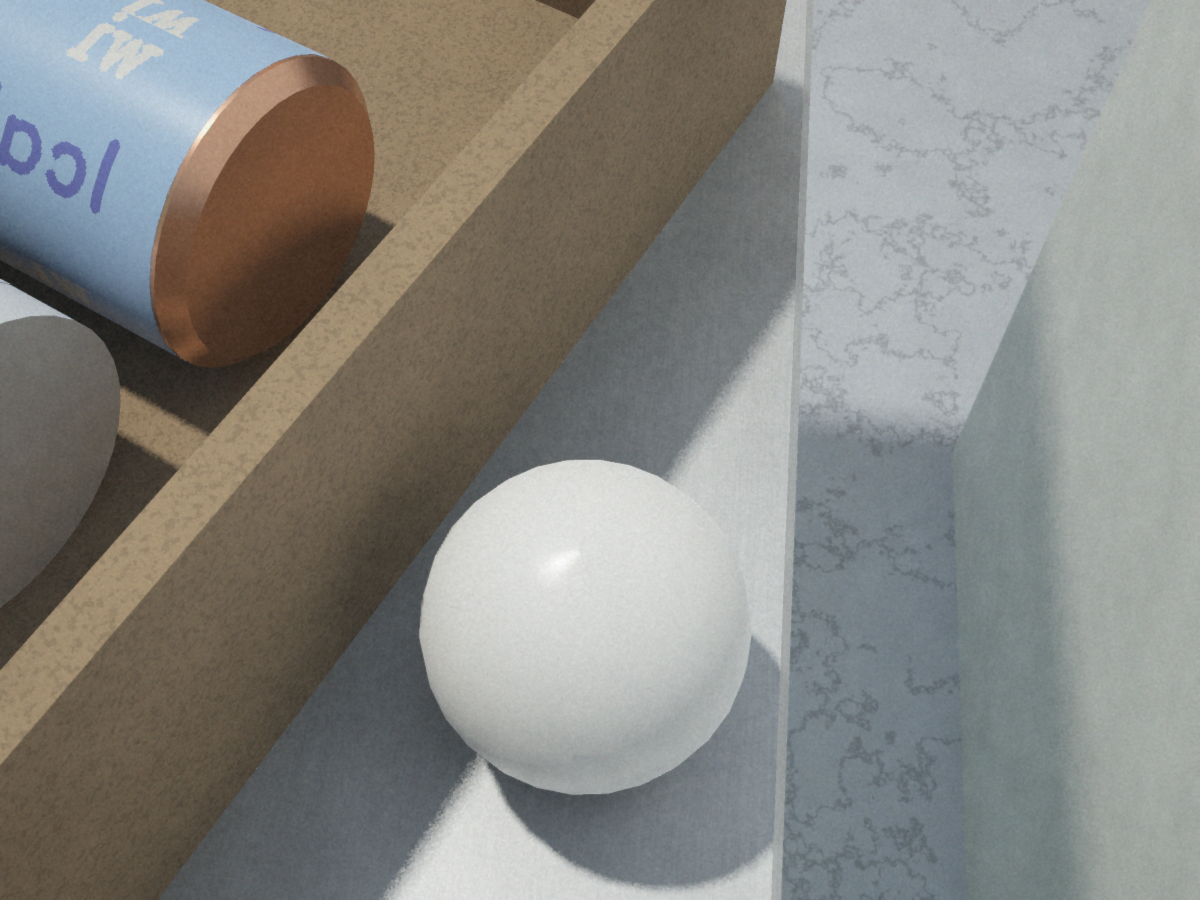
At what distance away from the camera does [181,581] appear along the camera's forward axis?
0.656 feet

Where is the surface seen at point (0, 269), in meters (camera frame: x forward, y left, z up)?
(0.313, 0.133, 0.040)

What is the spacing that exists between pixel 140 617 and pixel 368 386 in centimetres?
5.2

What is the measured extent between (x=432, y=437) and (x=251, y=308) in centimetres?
5.1

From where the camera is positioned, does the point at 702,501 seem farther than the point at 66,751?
Yes

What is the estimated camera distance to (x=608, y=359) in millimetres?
307

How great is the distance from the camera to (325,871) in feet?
0.812

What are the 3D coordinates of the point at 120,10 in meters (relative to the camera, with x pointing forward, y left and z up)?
(0.263, 0.089, 0.082)

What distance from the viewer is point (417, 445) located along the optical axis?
25.5 centimetres

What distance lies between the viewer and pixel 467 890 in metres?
0.246

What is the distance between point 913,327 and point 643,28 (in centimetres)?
115.5

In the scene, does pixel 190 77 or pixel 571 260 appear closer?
pixel 190 77

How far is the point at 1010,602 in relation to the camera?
1043mm

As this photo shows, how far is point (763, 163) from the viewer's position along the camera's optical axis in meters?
0.338

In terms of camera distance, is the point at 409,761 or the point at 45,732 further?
the point at 409,761

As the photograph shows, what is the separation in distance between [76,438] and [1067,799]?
74.5cm

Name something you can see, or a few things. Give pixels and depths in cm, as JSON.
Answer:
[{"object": "ball", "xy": [585, 627], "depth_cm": 21.4}]

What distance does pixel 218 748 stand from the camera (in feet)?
0.780
